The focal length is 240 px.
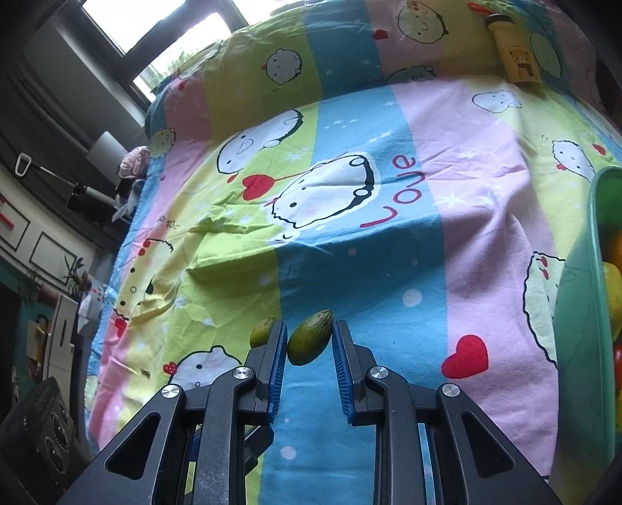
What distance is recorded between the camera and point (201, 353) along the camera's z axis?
7.24 inches

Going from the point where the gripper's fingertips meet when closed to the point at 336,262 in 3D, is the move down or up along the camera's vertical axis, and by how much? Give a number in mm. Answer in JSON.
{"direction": "up", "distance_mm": 39}

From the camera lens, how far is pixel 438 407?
0.204ft

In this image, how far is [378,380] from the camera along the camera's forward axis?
75mm

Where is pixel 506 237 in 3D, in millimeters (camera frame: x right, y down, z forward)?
(123, -18, 112)

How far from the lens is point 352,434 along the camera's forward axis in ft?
0.397

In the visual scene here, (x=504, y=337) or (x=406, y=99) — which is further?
(x=406, y=99)

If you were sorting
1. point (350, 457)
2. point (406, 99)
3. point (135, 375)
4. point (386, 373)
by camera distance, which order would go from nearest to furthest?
point (386, 373) → point (350, 457) → point (135, 375) → point (406, 99)

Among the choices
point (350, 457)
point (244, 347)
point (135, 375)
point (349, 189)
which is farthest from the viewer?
point (135, 375)

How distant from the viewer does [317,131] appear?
0.953 feet

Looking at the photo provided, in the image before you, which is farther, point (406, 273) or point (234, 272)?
point (234, 272)

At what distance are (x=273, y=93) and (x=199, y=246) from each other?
1.105 feet

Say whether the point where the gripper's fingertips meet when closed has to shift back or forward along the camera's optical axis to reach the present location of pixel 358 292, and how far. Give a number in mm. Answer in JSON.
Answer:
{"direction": "forward", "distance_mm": 31}

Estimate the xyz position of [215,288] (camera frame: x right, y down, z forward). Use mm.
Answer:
(-85, 20, 205)

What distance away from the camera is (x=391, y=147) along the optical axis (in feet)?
0.680

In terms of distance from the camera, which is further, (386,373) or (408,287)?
(408,287)

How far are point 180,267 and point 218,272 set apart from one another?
0.089 metres

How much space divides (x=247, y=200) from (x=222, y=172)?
12.7 cm

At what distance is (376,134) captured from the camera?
22.6 cm

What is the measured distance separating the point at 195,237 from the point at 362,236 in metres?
0.196

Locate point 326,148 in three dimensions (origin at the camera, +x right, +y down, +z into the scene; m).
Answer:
(0.021, -0.140, 0.263)

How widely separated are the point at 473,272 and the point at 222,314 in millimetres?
196

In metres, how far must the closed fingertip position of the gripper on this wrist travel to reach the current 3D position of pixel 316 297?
0.044

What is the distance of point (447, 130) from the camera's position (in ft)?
0.640

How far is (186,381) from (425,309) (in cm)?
19.4

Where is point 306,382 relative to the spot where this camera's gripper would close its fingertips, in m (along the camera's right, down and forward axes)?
(-0.003, 0.044, 0.023)

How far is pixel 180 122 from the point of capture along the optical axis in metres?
0.422
